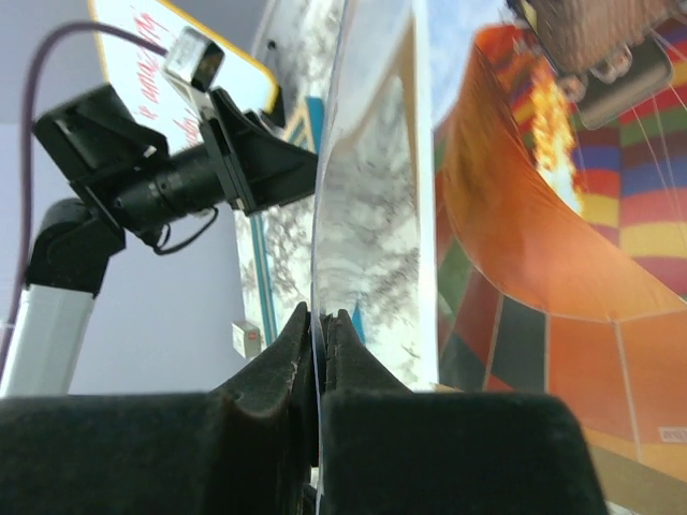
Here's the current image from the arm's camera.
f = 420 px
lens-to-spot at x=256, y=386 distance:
0.078 m
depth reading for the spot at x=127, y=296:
0.892 m
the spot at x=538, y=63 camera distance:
0.228 m
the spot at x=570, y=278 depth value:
0.218 m
